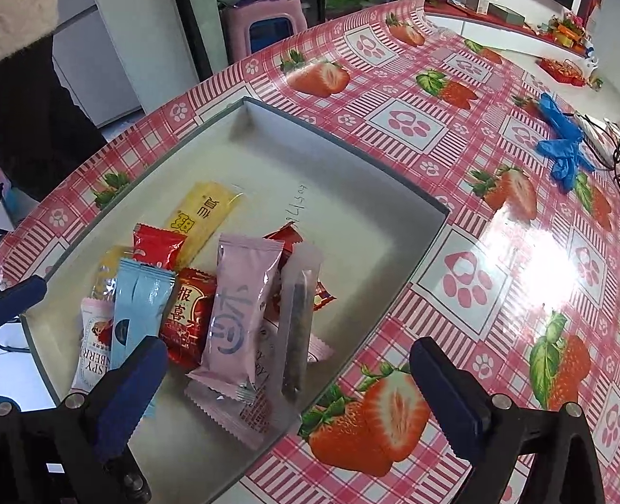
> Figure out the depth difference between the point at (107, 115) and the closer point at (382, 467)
The gap is 86.4 centimetres.
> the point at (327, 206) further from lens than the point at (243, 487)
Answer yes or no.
yes
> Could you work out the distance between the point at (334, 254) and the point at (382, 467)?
About 14.8 centimetres, straight-line.
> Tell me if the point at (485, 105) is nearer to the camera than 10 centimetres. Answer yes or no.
no
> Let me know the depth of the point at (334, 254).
Around 20.4 centimetres.
